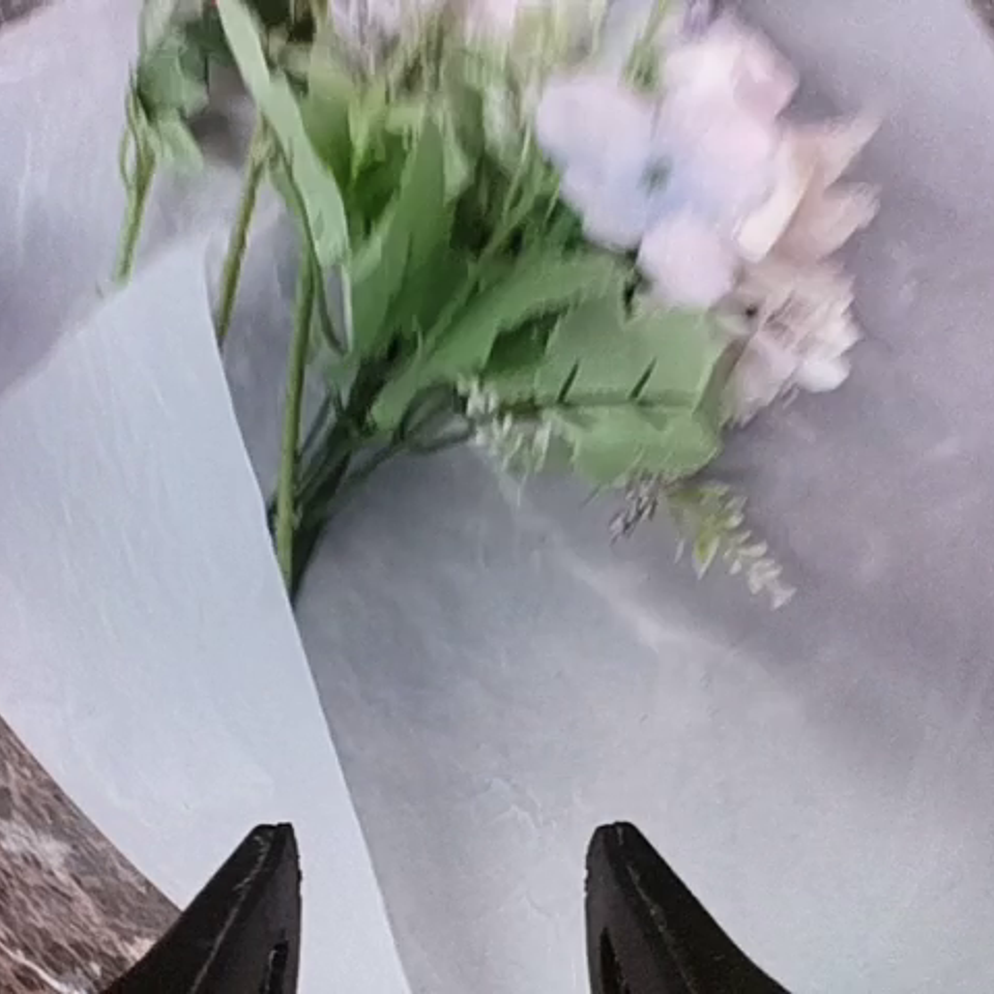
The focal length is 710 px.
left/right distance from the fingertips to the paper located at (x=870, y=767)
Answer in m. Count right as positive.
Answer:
0.124
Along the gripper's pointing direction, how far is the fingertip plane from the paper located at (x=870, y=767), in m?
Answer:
0.058
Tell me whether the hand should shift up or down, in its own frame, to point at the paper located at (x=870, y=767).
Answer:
down
